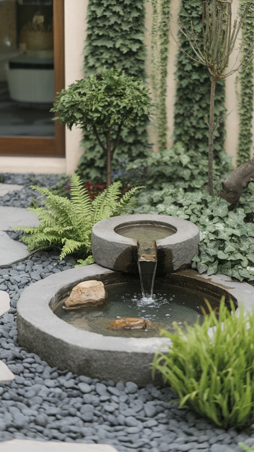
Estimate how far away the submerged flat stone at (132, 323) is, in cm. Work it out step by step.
Endpoints: (107, 325), (152, 324)
True size ~ 29.5 cm
Size in pixels = sqrt((152 - 107)**2 + (325 - 324)**2) = 45 px
Focal length ~ 480 px
Depth = focal length * true size / size in pixels = 480 * 29.5 / 45 = 314.7 cm
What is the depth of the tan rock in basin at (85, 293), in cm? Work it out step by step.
Endpoints: (64, 301), (106, 294)
True size ~ 30.1 cm
Size in pixels = sqrt((106 - 64)**2 + (301 - 294)**2) = 43 px
Depth = focal length * true size / size in pixels = 480 * 30.1 / 43 = 336.0 cm
